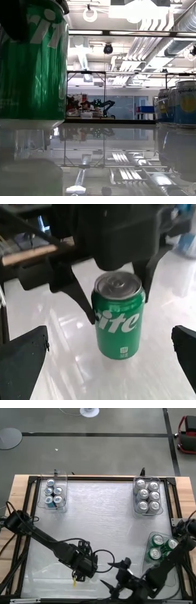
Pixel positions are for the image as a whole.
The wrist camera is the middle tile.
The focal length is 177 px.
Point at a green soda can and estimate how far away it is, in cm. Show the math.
Location: (119, 326)
Edge pixels: (93, 312), (142, 317)
Size in pixels = sqrt((142 - 93)^2 + (317 - 312)^2) = 49 px
Physical size: about 6.0 cm
Depth = focal length * physical size / size in pixels = 177 * 6.0 / 49 = 21.7 cm
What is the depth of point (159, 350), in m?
0.29
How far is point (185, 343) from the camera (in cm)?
9.1
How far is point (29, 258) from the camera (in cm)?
57.8
